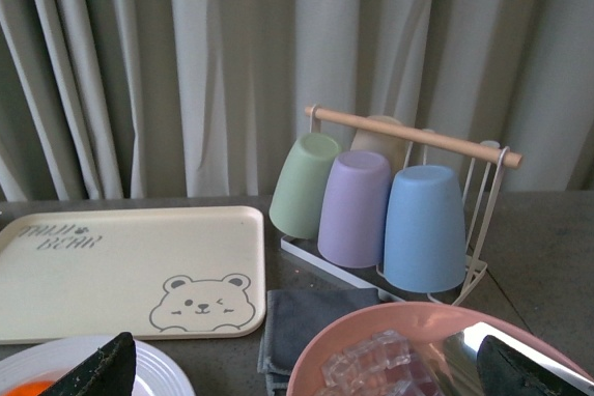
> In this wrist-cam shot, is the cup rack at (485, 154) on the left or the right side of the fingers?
right
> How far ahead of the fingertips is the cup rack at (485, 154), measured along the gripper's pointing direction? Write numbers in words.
twelve inches
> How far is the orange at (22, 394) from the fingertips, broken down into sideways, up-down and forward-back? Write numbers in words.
left: eight inches; down: seven inches; forward: five inches
